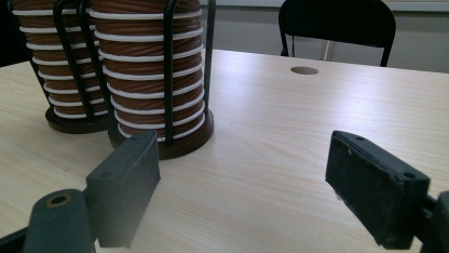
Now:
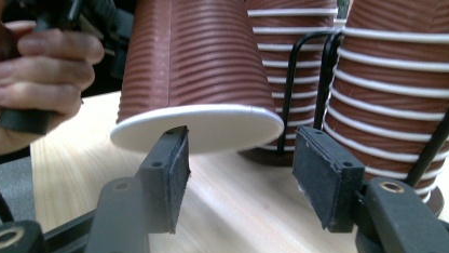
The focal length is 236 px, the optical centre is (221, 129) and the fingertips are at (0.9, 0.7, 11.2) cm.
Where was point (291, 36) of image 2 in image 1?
[50, 2]
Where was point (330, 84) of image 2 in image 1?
[98, 46]
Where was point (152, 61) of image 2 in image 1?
out of view
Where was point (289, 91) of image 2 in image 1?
[71, 58]
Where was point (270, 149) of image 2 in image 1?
[73, 118]
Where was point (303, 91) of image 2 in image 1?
[84, 57]
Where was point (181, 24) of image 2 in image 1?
out of view
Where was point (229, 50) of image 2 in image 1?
out of view
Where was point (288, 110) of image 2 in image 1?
[80, 77]
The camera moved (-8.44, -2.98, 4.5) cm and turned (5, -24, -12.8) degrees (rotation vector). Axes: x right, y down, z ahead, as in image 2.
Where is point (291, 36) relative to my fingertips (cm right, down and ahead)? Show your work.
In image 1: (50, 2)
Lens distortion: small
With the camera's turn undone = (50, 2) rotated by (-5, 24, 12.8) degrees = (197, 26)
Disparity in x = 197 - 291 = -94 px
Pixels from centre = 197 - 221 = -24 px
Depth = (focal length * move right - pixels from centre * move ahead) / disparity = (236 * (-8.44) - (-24) * 4.5) / (-94) = (-1991.84 - (-108)) / (-94) = -1883.84 / (-94) = 20.0 cm
Right of the camera = (x - centre x) * depth / focal length = (291 - 221) * 20.0 / 236 = 5.9 cm
Down from the camera = (y - centre y) * depth / focal length = (36 - 129) * 20.0 / 236 = -7.9 cm
Offset = (right, down, depth) - fingertips = (5.9, -7.9, 20.0) - (0.9, 0.7, 11.2) = (5.0, -8.6, 8.8) cm
If I closed now, would that point be between the fingertips? no
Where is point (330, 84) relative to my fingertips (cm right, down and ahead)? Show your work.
In image 1: (98, 46)
Lens distortion: small
With the camera's turn undone = (98, 46) rotated by (-5, 24, 12.8) degrees = (223, 64)
Disparity in x = 223 - 330 = -107 px
Pixels from centre = 223 - 221 = 2 px
Depth = (focal length * move right - pixels from centre * move ahead) / disparity = (236 * (-8.44) - 2 * 4.5) / (-107) = (-1991.84 - 9) / (-107) = -2000.84 / (-107) = 18.7 cm
Right of the camera = (x - centre x) * depth / focal length = (330 - 221) * 18.7 / 236 = 8.6 cm
Down from the camera = (y - centre y) * depth / focal length = (84 - 129) * 18.7 / 236 = -3.6 cm
Offset = (right, down, depth) - fingertips = (8.6, -3.6, 18.7) - (0.9, 0.7, 11.2) = (7.7, -4.3, 7.5) cm
If I closed now, would that point be between the fingertips? no
